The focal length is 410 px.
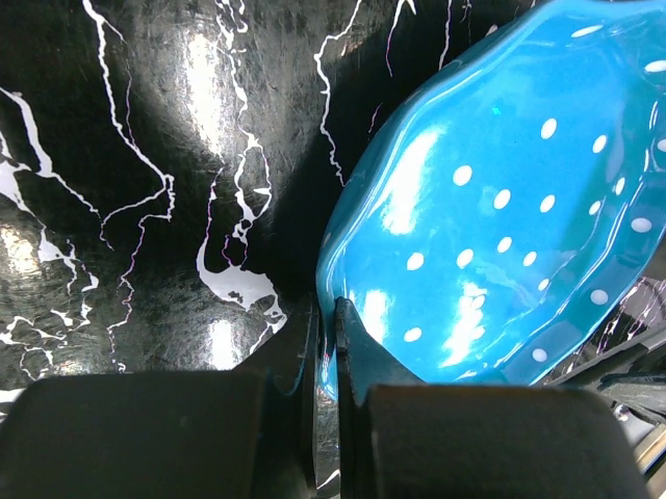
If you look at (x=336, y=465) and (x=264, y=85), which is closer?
(x=264, y=85)

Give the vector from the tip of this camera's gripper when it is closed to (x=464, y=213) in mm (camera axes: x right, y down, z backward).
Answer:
(53, -35, -9)

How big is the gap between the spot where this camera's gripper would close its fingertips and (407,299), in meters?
0.037

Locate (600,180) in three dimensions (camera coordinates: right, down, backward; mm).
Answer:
(125, -34, -188)

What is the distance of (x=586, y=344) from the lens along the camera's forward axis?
1.147ft

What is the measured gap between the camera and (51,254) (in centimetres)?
10.3

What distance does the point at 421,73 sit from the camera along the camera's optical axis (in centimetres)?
13.2

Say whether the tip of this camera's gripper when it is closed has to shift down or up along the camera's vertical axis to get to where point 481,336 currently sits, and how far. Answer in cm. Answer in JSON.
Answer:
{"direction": "down", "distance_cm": 2.4}

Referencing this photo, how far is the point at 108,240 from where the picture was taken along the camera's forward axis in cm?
10.9

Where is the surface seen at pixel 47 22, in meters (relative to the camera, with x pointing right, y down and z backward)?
(-0.058, -0.047, -0.082)

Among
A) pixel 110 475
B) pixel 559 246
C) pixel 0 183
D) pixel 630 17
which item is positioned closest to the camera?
pixel 110 475

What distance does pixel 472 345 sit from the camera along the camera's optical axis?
0.698 ft

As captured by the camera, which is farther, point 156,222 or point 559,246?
point 559,246

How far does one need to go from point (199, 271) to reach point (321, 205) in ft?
0.148

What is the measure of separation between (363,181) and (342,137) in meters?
0.018

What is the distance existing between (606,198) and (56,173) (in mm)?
224

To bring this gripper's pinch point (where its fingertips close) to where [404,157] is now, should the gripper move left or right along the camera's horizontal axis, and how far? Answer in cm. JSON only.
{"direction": "right", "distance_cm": 2.5}

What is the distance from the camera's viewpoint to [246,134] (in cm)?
11.4

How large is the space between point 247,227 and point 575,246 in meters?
0.173

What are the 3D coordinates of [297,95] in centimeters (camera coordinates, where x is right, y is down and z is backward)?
(-1.1, -4.5, -11.5)

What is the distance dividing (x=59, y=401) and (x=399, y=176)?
0.384ft

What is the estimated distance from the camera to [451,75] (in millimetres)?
119

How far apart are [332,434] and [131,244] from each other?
15.2 cm

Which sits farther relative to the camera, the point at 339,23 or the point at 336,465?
the point at 336,465

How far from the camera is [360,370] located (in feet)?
0.267

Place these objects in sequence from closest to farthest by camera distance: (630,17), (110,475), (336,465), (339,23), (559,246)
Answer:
(110,475) → (339,23) → (630,17) → (559,246) → (336,465)

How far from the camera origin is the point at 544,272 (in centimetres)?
20.8
